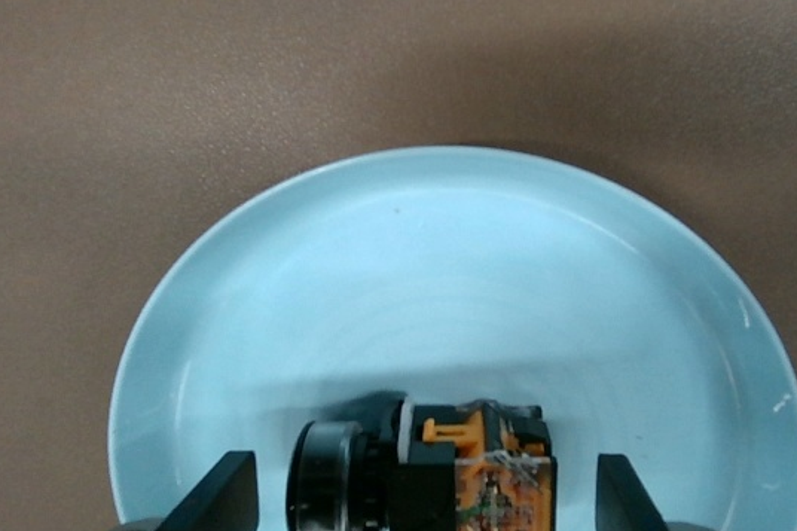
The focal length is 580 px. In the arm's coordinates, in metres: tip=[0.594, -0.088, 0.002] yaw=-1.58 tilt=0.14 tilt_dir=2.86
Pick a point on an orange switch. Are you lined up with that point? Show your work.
Orange switch: pixel (466, 490)
Spot straight below the gripper: (426, 484)
Offset right in the picture ~ 0.012 m
Offset up in the picture ~ 0.013 m
Picture right, in the arm's axes = (cos(yaw), sin(yaw)) = (cos(-1.58), sin(-1.58)) = (-0.009, -1.000)
Picture up, in the arm's axes = (-sin(yaw), cos(yaw)) = (1.000, -0.009)
Move = offset right * picture right + offset up * picture up = 0.012 * (-0.009, -1.000) + 0.013 * (1.000, -0.009) = (0.013, -0.012) m
Target = tip + move = (0.594, -0.088) + (0.013, -0.012) = (0.607, -0.100) m
Length of the move = sqrt(0.013**2 + (-0.012)**2) = 0.018 m
Lined up (within 0.02 m)? 0.018 < 0.02, so yes
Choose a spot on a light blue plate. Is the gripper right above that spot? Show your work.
Light blue plate: pixel (428, 262)
Spot straight below the gripper: (426, 484)
Offset right in the picture ~ 0.002 m
Offset up in the picture ~ 0.065 m
Picture right, in the arm's axes = (cos(yaw), sin(yaw)) = (cos(-1.58), sin(-1.58)) = (-0.009, -1.000)
Picture up, in the arm's axes = (-sin(yaw), cos(yaw)) = (1.000, -0.009)
Move = offset right * picture right + offset up * picture up = 0.002 * (-0.009, -1.000) + 0.065 * (1.000, -0.009) = (0.065, -0.003) m
Target = tip + move = (0.594, -0.088) + (0.065, -0.003) = (0.659, -0.091) m
Length of the move = sqrt(0.065**2 + (-0.003)**2) = 0.065 m
Lined up (within 0.02 m)? 0.065 >= 0.02, so no
